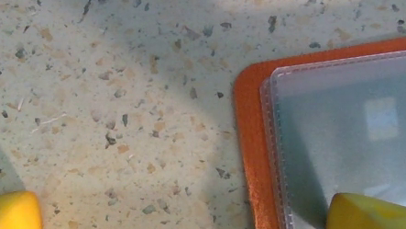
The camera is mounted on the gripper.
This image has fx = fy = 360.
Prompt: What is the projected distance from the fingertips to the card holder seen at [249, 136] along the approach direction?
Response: roughly 1 centimeter

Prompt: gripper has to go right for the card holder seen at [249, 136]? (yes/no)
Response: yes

